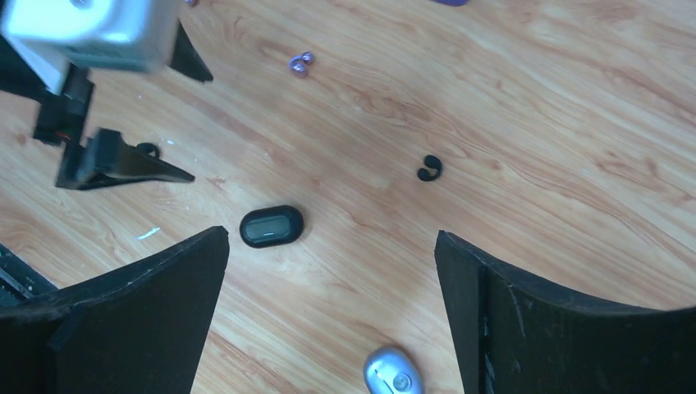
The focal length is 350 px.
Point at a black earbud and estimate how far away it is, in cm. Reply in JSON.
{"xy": [431, 174], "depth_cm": 35.6}
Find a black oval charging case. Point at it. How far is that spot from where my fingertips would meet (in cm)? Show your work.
Where the fingertips would meet: pixel (330, 237), depth ~ 14.9 cm
Black oval charging case: pixel (272, 226), depth ~ 34.9 cm
Forward = object depth - fingertip depth = 34.9 - 14.9 = 20.0 cm
Right of the fingertips ~ -6.6 cm
Down from the fingertips ~ 1.3 cm
Distance = sqrt(forward**2 + right**2 + down**2) = sqrt(20.0**2 + (-6.6)**2 + 1.3**2) = 21.1 cm
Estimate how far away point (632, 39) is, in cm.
34.3
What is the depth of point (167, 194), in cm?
39.4
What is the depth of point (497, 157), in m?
0.350
